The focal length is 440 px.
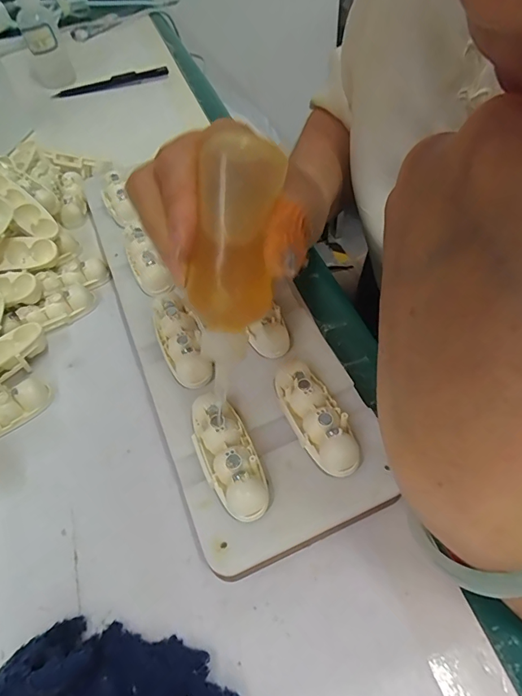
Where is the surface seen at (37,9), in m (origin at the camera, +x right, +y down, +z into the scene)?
(-0.238, -0.359, 0.462)

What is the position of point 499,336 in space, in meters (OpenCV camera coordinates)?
(0.046, -0.002, 0.083)

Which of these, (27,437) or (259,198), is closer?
(259,198)

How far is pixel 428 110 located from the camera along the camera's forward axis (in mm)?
258

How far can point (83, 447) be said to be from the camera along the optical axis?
23.6 centimetres

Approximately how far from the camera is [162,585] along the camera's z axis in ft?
0.63

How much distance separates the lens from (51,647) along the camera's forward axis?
171 mm

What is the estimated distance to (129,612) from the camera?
7.39 inches

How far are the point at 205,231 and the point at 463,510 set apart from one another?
0.411ft

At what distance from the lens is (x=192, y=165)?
0.17 metres

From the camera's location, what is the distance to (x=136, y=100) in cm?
48.8

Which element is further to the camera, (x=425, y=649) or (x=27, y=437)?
(x=27, y=437)

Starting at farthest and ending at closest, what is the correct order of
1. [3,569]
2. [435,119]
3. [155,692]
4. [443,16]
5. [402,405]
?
[435,119] → [443,16] → [3,569] → [155,692] → [402,405]

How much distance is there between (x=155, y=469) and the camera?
22.6 centimetres

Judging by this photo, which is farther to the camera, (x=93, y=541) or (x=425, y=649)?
(x=93, y=541)

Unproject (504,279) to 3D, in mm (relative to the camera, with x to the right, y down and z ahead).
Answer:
(45, -13, 81)

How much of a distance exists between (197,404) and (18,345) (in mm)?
124

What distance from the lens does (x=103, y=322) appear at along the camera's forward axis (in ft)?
0.95

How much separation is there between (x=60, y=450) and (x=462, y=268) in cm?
22.2

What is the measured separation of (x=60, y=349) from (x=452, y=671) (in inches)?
10.24

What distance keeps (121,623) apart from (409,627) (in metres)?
0.12

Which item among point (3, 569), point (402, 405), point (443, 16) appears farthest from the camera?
point (443, 16)

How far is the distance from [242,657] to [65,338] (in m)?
0.21
